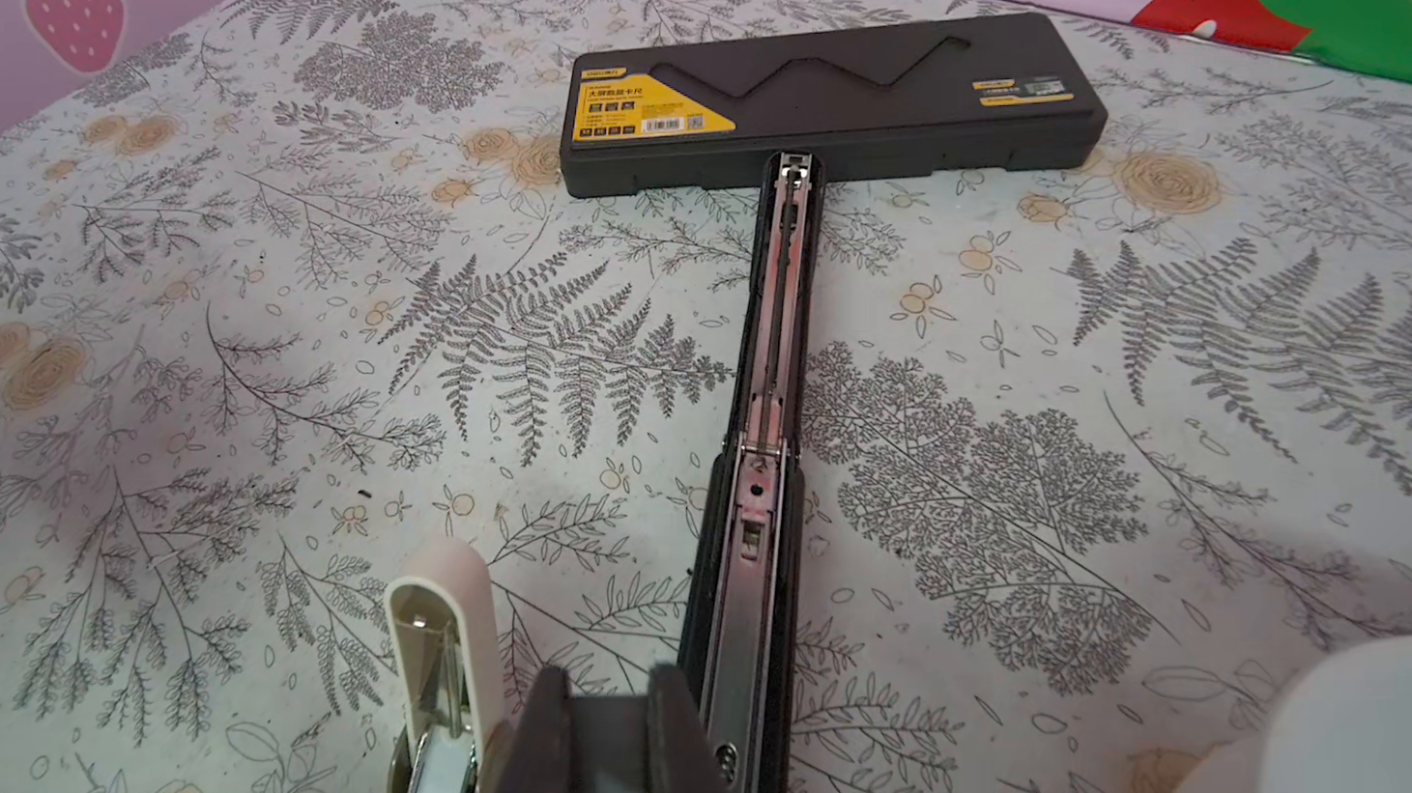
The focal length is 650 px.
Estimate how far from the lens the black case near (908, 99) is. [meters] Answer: 0.31
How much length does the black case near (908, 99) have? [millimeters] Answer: 244
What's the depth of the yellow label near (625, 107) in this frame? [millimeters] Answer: 330
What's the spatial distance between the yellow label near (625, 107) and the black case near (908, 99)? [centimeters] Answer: 14
